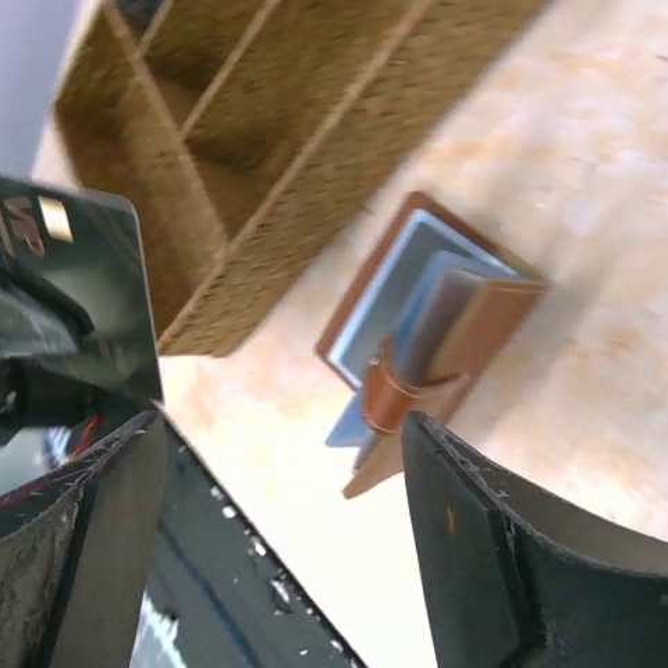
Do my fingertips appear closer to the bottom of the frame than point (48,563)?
no
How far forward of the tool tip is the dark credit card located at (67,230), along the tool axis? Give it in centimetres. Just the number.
5.4
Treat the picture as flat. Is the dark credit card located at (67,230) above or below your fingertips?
above
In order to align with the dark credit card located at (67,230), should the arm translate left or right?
left
